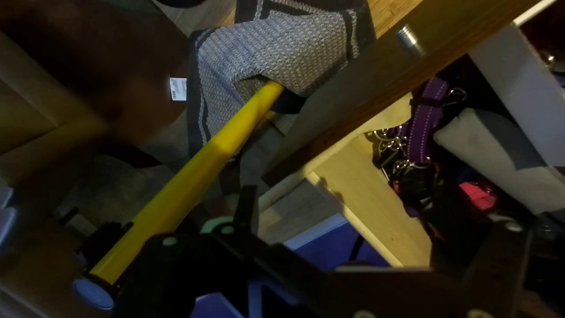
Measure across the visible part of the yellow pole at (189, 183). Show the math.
True size ≈ 6.0 cm
Edge pixels: (178, 172), (201, 195)
Size in the image = √((201 - 178)² + (195 - 172)²) = 33 px
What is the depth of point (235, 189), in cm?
164.0
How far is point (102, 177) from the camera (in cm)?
187.3
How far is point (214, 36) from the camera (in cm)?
114.9
